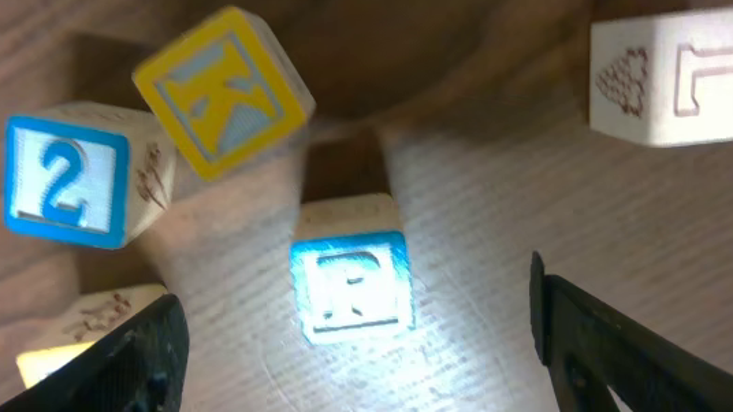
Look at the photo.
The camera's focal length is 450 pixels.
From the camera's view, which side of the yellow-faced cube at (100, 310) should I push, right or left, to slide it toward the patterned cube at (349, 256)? left
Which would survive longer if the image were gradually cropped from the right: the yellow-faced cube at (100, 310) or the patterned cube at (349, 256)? the yellow-faced cube
